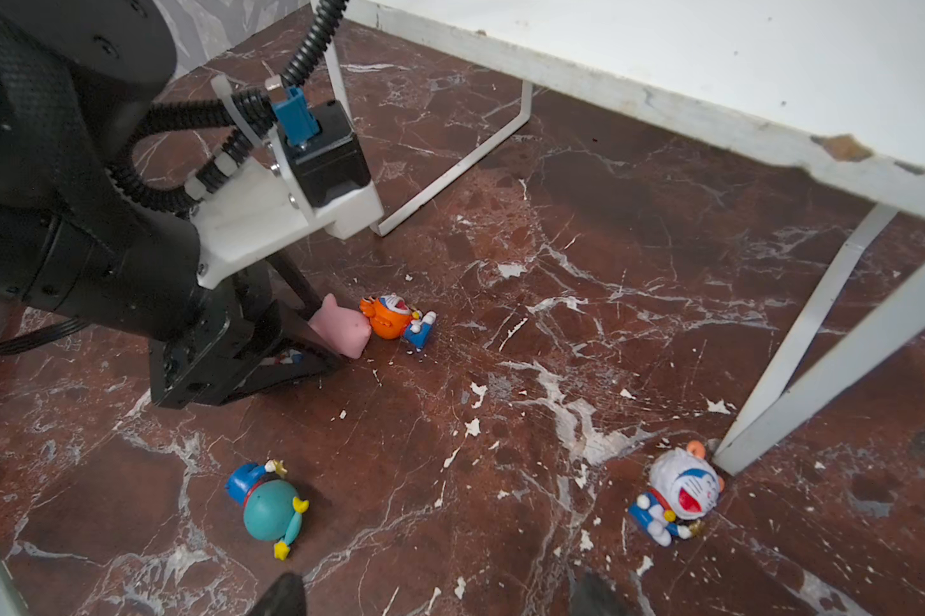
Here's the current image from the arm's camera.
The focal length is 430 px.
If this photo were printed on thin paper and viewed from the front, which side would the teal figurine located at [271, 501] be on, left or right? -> left
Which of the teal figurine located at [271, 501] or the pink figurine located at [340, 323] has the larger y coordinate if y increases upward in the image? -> the pink figurine
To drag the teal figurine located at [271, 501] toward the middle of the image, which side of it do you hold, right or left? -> right
